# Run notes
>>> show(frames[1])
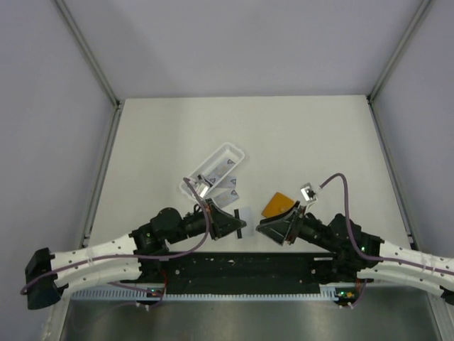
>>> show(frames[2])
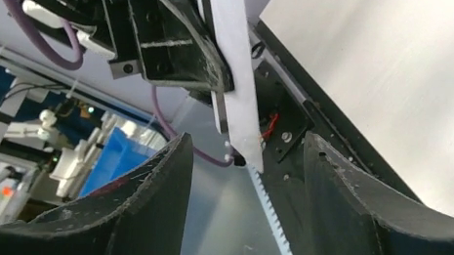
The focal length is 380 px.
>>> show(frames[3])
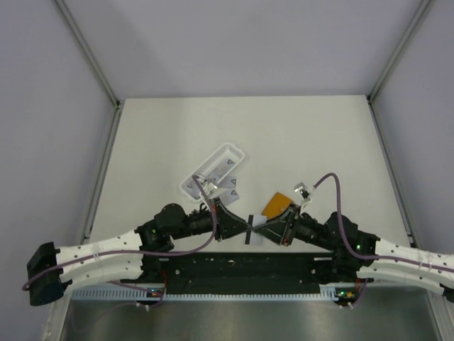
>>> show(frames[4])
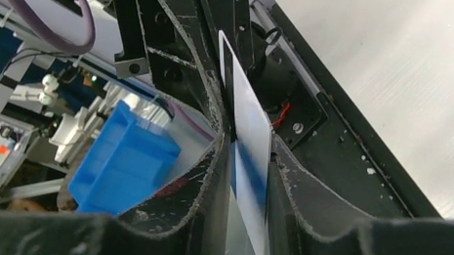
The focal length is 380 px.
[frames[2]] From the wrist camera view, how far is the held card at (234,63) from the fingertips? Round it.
0.04 m.
